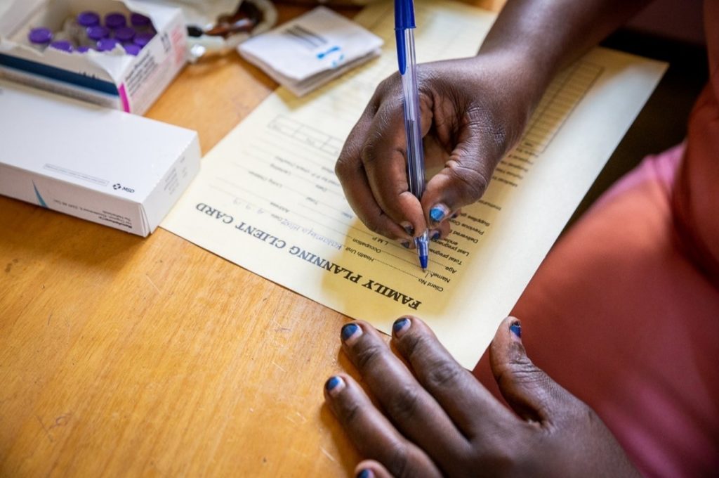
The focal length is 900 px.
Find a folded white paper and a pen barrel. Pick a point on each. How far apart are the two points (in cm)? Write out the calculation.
Folded white paper: at (311, 50), depth ~ 53.7 cm
Pen barrel: at (412, 119), depth ~ 43.2 cm
Gap across the image ~ 7.7 cm
Depth gap = 53.7 - 43.2 = 10.5 cm
Distance = sqrt(gap across the image**2 + depth gap**2) = sqrt(7.7**2 + 10.5**2) = 13.0 cm
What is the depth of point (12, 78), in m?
0.481
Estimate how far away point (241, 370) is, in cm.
39.3
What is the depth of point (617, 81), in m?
0.528
